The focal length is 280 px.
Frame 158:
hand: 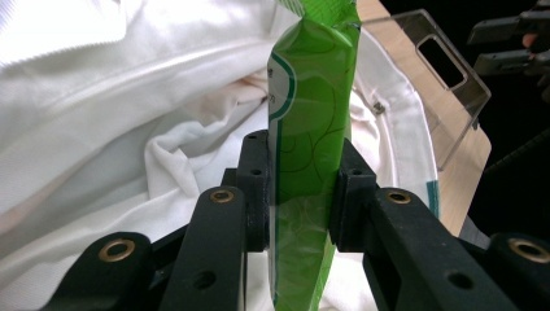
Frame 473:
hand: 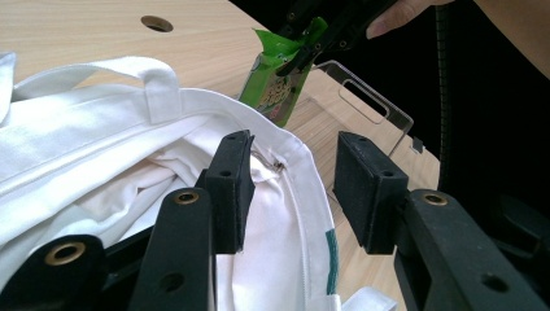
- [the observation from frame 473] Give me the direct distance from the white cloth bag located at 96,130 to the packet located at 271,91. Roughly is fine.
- 0.15 m
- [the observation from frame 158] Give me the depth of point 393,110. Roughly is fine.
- 0.22 m
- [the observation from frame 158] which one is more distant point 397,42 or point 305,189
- point 397,42
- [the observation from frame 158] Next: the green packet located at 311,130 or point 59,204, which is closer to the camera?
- the green packet located at 311,130
